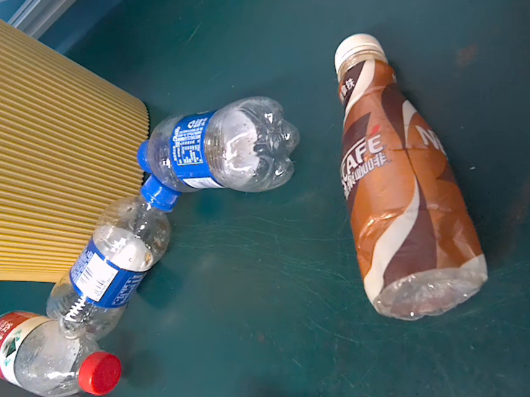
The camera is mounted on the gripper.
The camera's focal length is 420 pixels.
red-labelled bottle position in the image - (8,344)
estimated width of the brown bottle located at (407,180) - 54 mm.
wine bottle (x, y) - Wine bottle not found.
